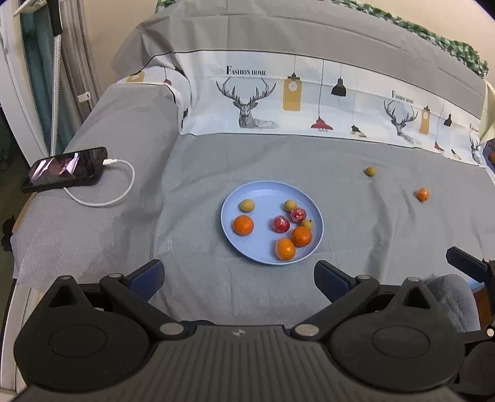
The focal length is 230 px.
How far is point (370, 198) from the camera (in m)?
0.51
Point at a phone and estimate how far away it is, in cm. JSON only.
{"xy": [66, 168], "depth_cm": 27.3}
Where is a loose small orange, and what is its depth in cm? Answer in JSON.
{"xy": [423, 194], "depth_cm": 49.7}
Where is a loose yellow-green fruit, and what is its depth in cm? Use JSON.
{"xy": [370, 171], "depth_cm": 55.6}
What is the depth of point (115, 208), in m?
0.28
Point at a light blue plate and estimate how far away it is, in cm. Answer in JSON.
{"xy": [266, 193], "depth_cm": 48.8}
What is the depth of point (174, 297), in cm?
33.6
